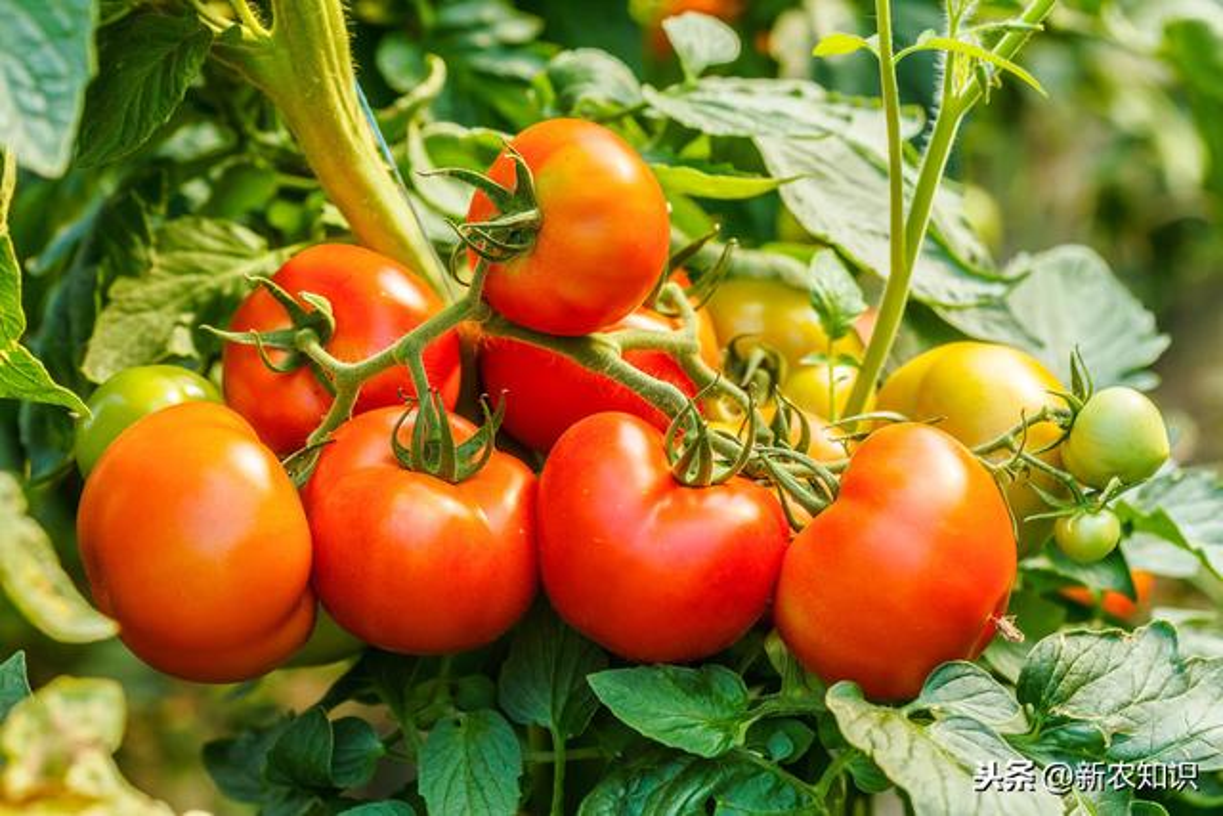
Prompt: the depth at the red tomato seen at <899, 566>?
[A] 612 mm [B] 1935 mm [C] 3441 mm [D] 1088 mm
Response: A

Prompt: What would you say the width of the red tomato seen at <899, 566> is?
[A] 120 mm [B] 75 mm [C] 48 mm [D] 30 mm
Response: B

Prompt: how far is the green tomato seen at <134, 404> from the red tomato seen at <899, 566> in real life
[A] 246 mm [B] 491 mm
Response: A

Prompt: please estimate depth for the small green leaf seen at <679, 706>
[A] 625 mm [B] 1369 mm
Response: A

Prompt: what depth is the green leaf seen at <174, 291> at
[A] 1569 mm [B] 6472 mm [C] 772 mm [D] 3186 mm
Response: C

Prompt: How long is the cluster of red tomatoes seen at <591, 495> please?
[A] 515 mm [B] 853 mm [C] 311 mm [D] 1412 mm
Response: C

Prompt: Check whether the width of the tomato seen at <197, 545> is under 80 mm.
[A] Yes [B] No
Response: A

